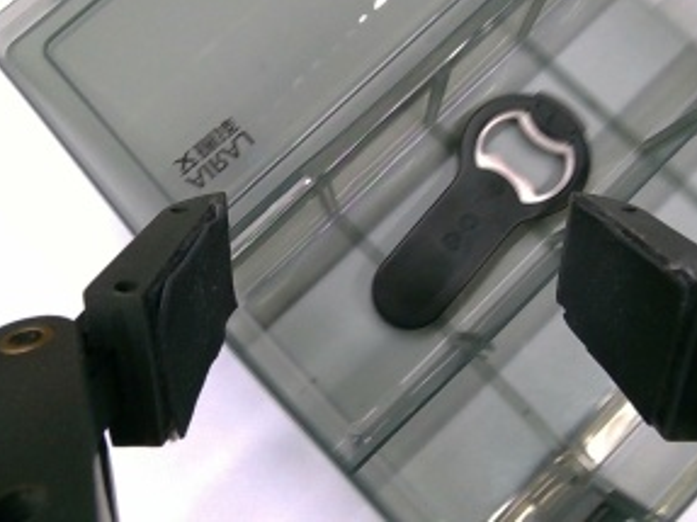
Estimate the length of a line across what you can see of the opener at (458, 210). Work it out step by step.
Actual span ~ 9.4 cm
Endpoints: (371, 290), (569, 111)
Apparent span = sqrt((569 - 371)**2 + (290 - 111)**2) = 267 px
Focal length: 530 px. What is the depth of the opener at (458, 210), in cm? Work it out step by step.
Distance from the camera = focal length * actual span / apparent span = 530 * 9.4 / 267 = 18.7 cm
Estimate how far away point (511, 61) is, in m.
0.197
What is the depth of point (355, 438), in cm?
17.6
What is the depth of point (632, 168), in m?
0.189
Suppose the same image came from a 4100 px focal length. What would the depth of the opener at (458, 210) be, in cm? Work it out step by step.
Distance from the camera = focal length * actual span / apparent span = 4100 * 9.4 / 267 = 144.3 cm
